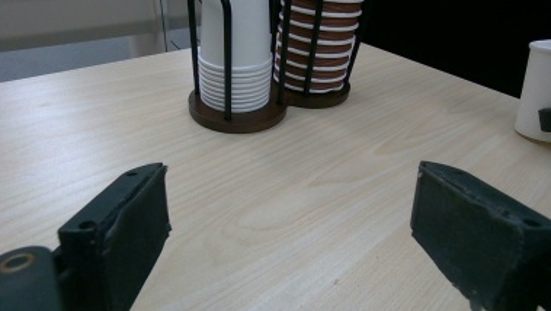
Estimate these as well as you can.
What's the depth of the spot at [137, 38] in this frame? Use inches. No need to be exact. Format: JSON -> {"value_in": 68}
Is the separation between the spot at [143, 26] and the camera under 30 in? Format: JSON -> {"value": false}
From this vantage point, how far off is the spot at [295, 96]? Use inches. No need to be exact. Format: JSON -> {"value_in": 14}
How far away does the spot at [192, 153] sit from the point where this was shot? Use inches. No need to be exact. Format: JSON -> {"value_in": 11}
What depth does the camera see the cup @ [548, 90] at? Use inches. No need to be exact. Format: JSON -> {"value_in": 12}
Does the camera see the spot at [349, 141] from a shorter distance than the spot at [125, 252]? Format: JSON -> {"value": false}
